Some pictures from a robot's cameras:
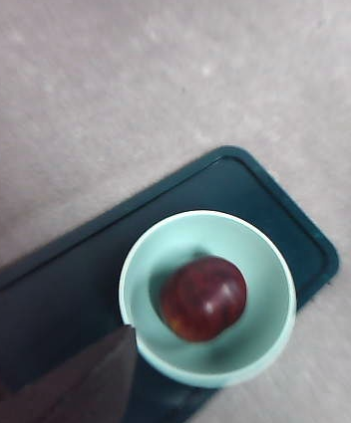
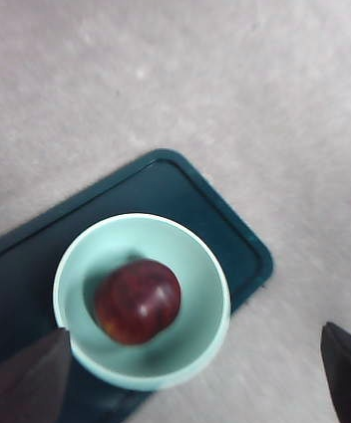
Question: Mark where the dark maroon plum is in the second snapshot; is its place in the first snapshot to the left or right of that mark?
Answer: right

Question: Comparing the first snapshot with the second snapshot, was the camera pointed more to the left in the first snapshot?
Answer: yes

